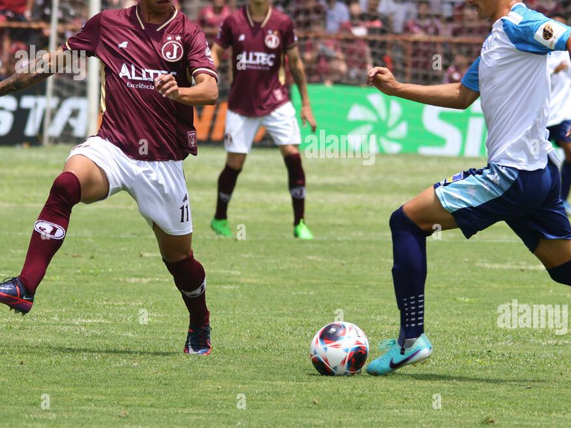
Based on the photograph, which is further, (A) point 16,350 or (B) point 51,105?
(B) point 51,105

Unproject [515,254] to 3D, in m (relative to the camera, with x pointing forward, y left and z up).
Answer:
(12.37, -2.18, -0.39)

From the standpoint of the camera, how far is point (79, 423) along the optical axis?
17.6 ft

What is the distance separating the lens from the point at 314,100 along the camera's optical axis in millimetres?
22875

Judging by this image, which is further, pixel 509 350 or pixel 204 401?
pixel 509 350

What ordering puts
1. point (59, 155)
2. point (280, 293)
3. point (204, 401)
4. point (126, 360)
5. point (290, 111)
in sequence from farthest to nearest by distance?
point (59, 155)
point (290, 111)
point (280, 293)
point (126, 360)
point (204, 401)

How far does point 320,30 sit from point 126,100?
1792 cm

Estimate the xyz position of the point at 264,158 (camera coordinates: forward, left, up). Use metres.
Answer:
(22.05, 0.35, 0.93)

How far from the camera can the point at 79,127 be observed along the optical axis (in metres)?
22.2

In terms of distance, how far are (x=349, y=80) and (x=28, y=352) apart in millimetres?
17384

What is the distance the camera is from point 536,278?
10.7 m

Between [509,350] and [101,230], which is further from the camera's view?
[101,230]

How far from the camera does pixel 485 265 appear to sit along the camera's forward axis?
1146 centimetres

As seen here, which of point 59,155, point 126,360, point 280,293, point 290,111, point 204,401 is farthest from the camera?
point 59,155

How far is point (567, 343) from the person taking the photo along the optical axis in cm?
780

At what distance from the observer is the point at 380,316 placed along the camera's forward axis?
28.1 feet

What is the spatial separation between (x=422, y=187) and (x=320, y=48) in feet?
22.7

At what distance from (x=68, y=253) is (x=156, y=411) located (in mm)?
6025

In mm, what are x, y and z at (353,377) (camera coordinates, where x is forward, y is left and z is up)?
(6720, -348, -838)

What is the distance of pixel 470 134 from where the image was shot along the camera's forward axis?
22715 millimetres

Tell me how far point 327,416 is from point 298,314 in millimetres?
3015

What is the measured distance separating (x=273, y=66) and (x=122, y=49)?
6.20m

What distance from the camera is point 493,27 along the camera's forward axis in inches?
265
